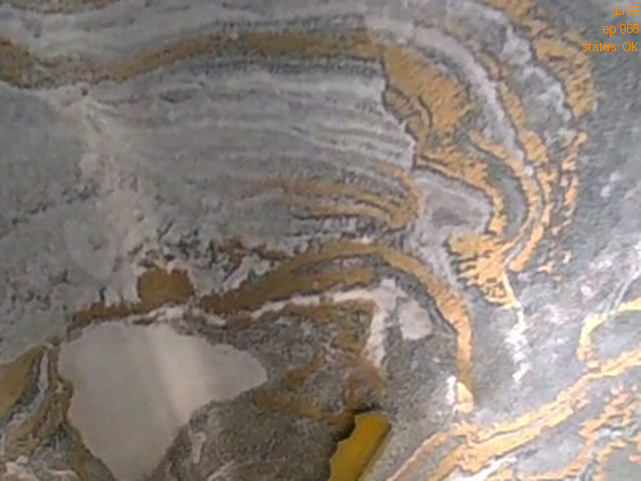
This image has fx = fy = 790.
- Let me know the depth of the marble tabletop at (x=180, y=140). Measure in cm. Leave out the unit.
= 7.6
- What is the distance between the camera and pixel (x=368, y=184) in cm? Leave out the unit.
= 7.9
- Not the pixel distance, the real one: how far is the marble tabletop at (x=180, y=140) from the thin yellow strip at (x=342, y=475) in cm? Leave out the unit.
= 4.1
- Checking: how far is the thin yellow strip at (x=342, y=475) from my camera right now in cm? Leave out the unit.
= 8.8
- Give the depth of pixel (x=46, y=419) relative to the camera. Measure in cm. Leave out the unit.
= 8.3
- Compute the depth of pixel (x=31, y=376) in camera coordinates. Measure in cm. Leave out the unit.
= 8.1
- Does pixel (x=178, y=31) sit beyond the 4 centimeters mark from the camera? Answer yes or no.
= Yes.
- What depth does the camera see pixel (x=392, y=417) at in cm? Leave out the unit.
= 8.8
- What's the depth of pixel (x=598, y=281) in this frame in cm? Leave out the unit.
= 8.5
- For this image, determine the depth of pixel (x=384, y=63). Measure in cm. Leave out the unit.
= 7.6
